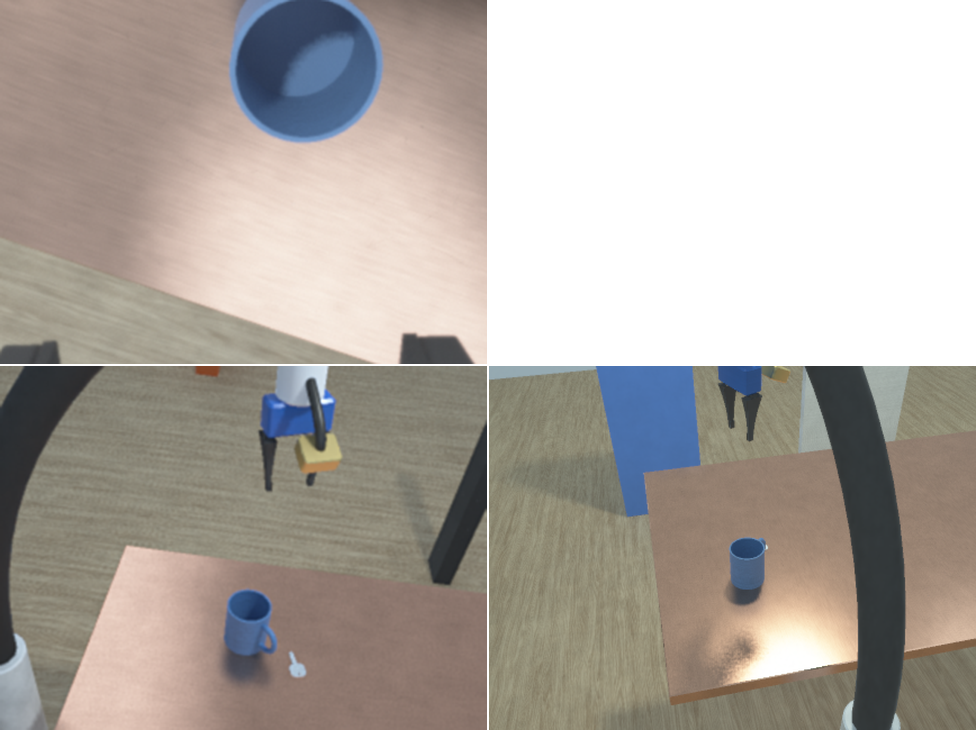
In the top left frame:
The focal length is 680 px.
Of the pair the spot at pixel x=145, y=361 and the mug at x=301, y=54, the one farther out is the spot at pixel x=145, y=361.
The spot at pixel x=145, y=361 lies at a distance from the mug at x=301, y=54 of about 131.5cm.
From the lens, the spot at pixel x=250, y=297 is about 48.8cm away.
